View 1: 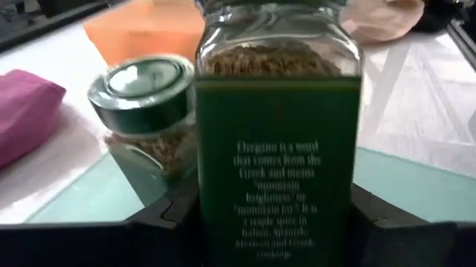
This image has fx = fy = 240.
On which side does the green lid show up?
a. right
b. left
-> b.
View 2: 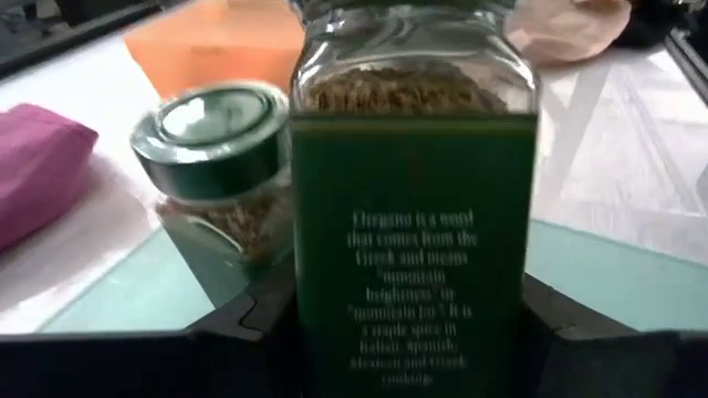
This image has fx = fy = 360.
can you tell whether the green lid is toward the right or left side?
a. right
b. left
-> b.
